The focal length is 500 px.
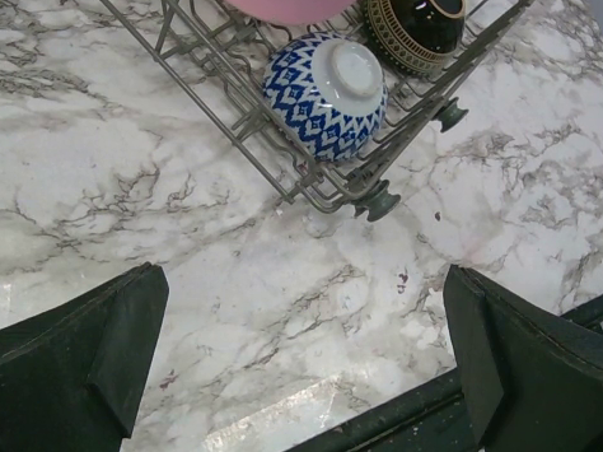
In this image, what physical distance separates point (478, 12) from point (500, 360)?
0.608m

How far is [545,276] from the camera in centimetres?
54.4

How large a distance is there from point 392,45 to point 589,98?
372 millimetres

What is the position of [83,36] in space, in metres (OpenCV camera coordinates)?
(-0.163, -0.142, 0.377)

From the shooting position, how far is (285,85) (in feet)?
1.304

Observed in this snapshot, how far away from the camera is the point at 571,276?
0.564 meters

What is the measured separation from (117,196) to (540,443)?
32.9 cm

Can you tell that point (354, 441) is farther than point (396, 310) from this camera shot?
No

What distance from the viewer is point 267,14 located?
36.4cm

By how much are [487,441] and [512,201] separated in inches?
18.84

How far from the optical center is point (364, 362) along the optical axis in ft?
1.365

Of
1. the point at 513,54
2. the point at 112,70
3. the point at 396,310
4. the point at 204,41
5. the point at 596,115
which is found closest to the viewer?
the point at 204,41

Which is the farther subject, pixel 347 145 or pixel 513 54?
pixel 513 54

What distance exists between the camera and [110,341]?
117 millimetres

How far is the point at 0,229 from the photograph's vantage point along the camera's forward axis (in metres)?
0.323

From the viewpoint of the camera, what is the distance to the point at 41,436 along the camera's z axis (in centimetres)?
9.0

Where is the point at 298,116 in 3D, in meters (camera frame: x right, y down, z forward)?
(-0.002, -0.087, 0.398)

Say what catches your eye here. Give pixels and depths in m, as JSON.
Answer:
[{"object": "blue bowl", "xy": [323, 93], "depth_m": 0.390}, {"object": "marble table", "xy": [106, 161], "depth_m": 0.363}]
